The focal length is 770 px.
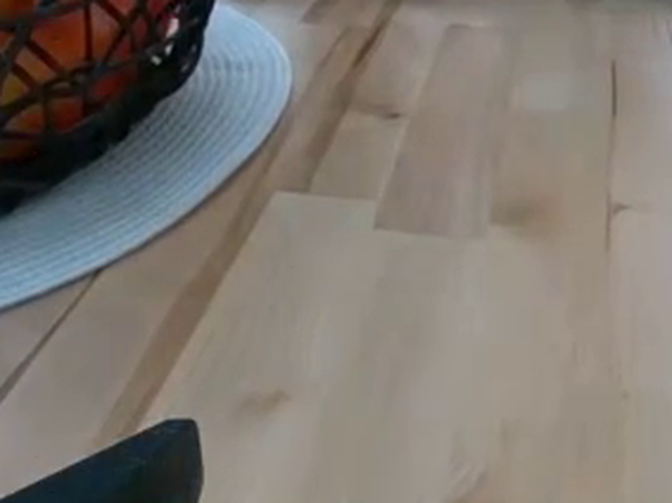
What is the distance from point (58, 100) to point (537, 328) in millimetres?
198

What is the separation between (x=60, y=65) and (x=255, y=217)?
89mm

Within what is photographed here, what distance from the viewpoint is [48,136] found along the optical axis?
31.3cm

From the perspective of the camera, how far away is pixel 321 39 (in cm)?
47.3

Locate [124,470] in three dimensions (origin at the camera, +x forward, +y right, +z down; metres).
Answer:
(0.088, -0.024, 0.025)

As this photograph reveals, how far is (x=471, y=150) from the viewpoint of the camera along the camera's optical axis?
0.36m

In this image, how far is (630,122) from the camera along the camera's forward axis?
38.1 centimetres

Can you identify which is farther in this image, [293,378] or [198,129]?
[198,129]

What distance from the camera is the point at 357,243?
1.001 feet

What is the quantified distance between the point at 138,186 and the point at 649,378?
0.728ft

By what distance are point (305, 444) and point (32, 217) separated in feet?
0.55

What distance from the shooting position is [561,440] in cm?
21.9

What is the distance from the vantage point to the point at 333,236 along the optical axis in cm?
31.0

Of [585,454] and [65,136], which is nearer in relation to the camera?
[585,454]

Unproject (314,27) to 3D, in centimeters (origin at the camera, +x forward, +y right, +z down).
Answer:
(48.9, -1.1, -13.6)

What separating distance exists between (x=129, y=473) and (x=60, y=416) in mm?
164

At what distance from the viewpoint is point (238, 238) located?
1.019 ft

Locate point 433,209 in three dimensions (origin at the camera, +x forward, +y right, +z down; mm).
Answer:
(323, 41, -17)

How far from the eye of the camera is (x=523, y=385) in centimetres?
23.9

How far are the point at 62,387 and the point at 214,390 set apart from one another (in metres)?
0.05

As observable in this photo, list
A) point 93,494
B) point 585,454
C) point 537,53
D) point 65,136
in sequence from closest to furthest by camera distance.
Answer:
point 93,494 < point 585,454 < point 65,136 < point 537,53

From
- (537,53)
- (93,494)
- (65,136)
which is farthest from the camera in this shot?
(537,53)

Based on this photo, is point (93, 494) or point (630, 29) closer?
point (93, 494)
